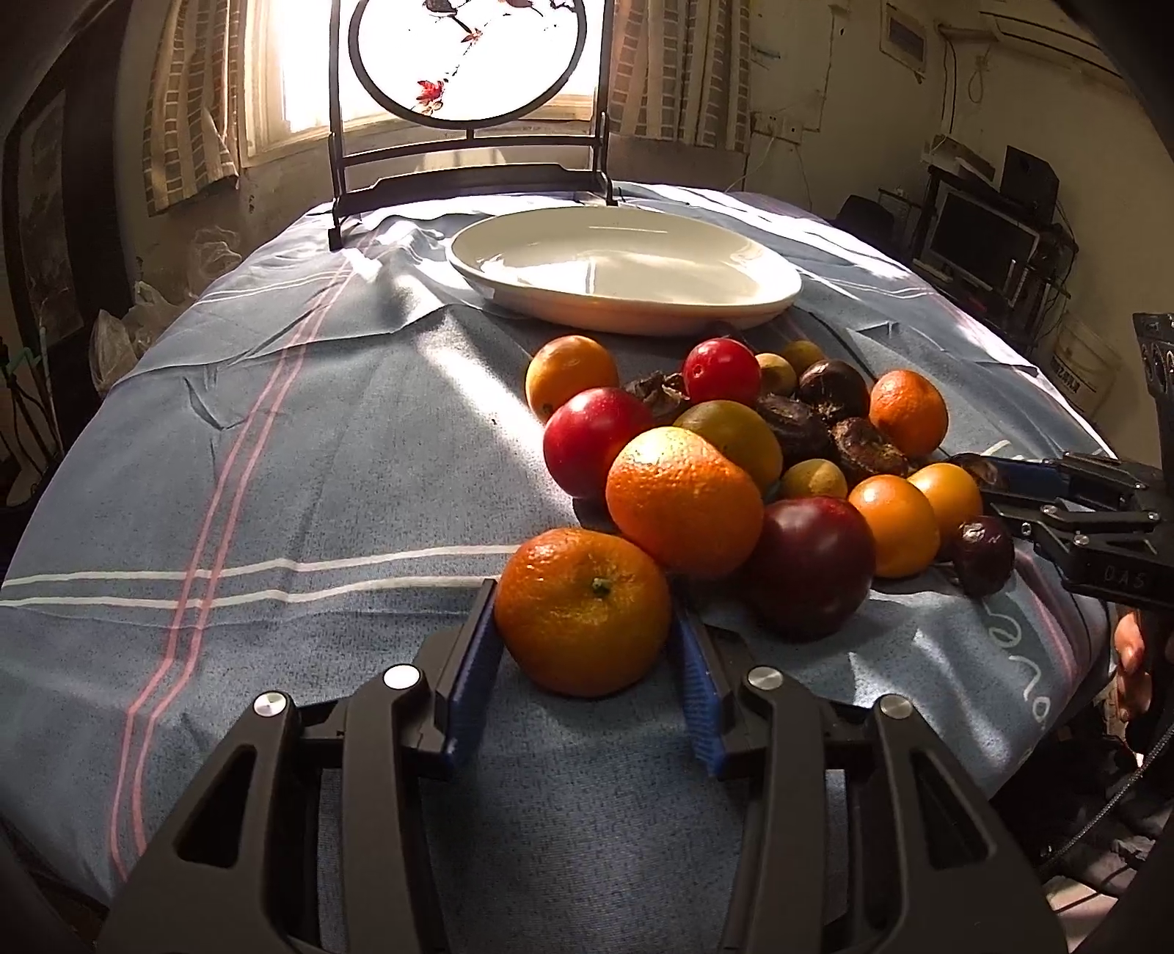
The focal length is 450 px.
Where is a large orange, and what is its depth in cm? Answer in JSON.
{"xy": [580, 607], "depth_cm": 9.6}
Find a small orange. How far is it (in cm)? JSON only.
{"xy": [569, 365], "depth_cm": 16.7}
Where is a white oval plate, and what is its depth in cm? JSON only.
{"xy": [625, 269], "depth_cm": 32.5}
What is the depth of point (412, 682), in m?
0.07
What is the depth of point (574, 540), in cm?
10.4
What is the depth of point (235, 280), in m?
0.31
